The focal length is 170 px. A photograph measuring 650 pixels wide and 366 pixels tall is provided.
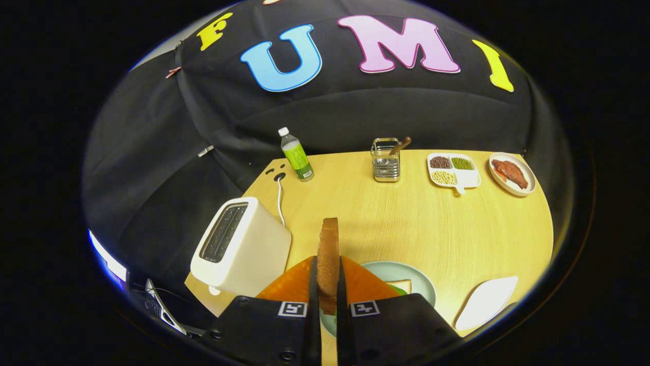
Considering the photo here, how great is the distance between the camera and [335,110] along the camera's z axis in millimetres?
581

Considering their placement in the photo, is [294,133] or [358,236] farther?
[294,133]

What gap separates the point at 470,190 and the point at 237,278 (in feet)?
1.83

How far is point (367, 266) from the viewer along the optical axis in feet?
0.84

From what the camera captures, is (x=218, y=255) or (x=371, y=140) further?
(x=371, y=140)

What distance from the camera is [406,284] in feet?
0.67

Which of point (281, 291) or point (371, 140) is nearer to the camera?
point (281, 291)

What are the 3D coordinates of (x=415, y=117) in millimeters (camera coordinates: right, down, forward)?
(321, -273, 497)

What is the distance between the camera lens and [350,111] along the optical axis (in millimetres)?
568

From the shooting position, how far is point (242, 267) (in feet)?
0.69

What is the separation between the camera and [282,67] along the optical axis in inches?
18.86

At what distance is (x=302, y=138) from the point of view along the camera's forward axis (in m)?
0.72

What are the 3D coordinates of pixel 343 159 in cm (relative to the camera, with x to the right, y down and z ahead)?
(7.1, -10.6, 64.1)

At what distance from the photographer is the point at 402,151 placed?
566 millimetres

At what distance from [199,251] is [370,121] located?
0.67 meters

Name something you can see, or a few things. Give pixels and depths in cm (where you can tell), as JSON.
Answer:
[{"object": "utensil holder", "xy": [386, 162], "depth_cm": 41.9}, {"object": "bottle", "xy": [297, 155], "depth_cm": 53.1}, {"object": "pale green plate", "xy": [414, 278], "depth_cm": 21.7}, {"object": "white tray", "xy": [486, 301]}, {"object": "divided dish", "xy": [453, 171], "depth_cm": 37.5}, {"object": "toaster", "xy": [241, 248], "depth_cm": 22.4}]

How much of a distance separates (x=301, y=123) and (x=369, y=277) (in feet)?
2.25

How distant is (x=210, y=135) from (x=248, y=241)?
2.865 ft
